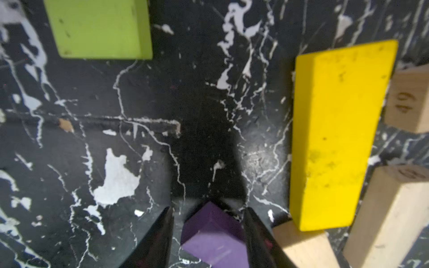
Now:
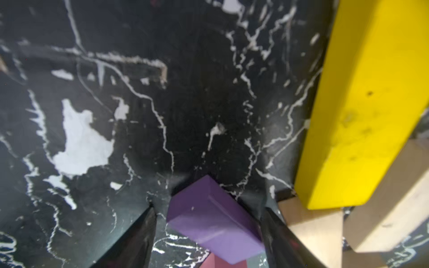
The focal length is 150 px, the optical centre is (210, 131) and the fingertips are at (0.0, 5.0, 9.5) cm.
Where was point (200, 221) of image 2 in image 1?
[208, 244]
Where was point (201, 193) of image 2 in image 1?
[208, 218]
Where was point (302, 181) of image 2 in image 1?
[293, 205]
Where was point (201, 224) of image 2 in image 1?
[209, 246]
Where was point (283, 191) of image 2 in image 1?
[280, 214]
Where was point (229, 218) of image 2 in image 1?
[233, 240]
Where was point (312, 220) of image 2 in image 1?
[304, 241]
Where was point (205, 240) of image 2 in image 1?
[215, 261]
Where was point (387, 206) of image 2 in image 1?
[374, 227]
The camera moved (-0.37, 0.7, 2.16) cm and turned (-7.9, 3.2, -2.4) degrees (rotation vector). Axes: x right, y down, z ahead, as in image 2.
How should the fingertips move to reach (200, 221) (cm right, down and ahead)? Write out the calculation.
Same point in image 1: (208, 244)
Lens distortion: small
With the camera's turn undone = (208, 244) rotated by (7.9, -3.2, 2.4) degrees = (196, 214)
Parallax in y = 214 - 221 = -7 px, too small to triangulate
Estimated depth ≈ 7.8 cm
Right of the camera ≈ -0.5 cm
Down from the camera ≈ 4.4 cm
From the fingertips = (right, down, depth) - fingertips = (-0.5, 4.4, 7.8) - (0.0, 5.0, 9.5) = (-0.5, -0.6, -1.7) cm
Would the fingertips close on that exact spot? maybe
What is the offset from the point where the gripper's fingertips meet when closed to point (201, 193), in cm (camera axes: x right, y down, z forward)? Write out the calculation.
Same point in image 1: (208, 218)
Lens distortion: small
With the camera's turn undone = (208, 218) rotated by (7.9, -3.2, 2.4) degrees = (197, 192)
Parallax in x = 197 - 201 = -4 px, too small to triangulate
Estimated depth ≈ 7.6 cm
Right of the camera ≈ -0.4 cm
Down from the camera ≈ 2.9 cm
From the fingertips = (right, down, depth) - fingertips = (-0.4, 2.9, 7.6) - (0.0, 5.0, 9.5) = (-0.4, -2.1, -1.9) cm
Would the fingertips close on that exact spot? no
